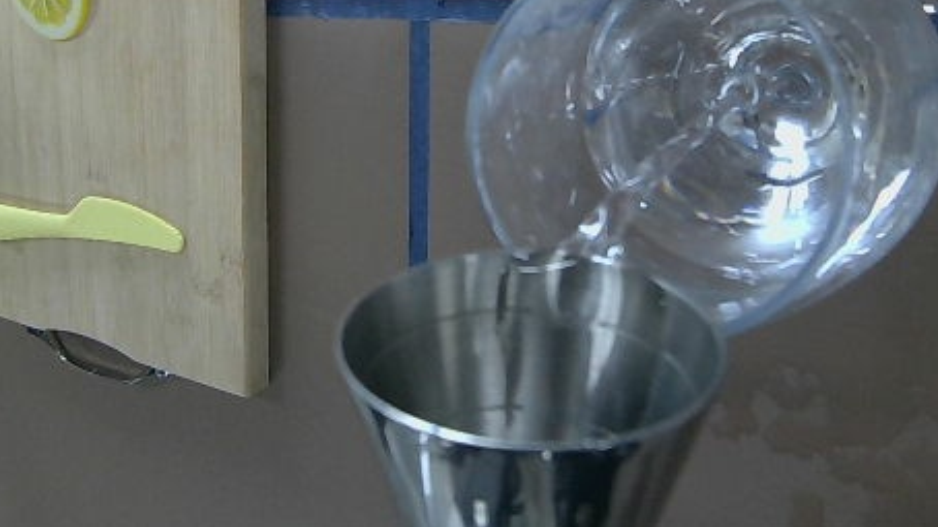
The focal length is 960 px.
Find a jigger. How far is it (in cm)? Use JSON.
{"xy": [532, 391], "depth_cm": 19.6}
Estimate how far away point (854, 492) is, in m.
0.333
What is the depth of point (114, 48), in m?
0.474
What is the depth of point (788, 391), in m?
0.340
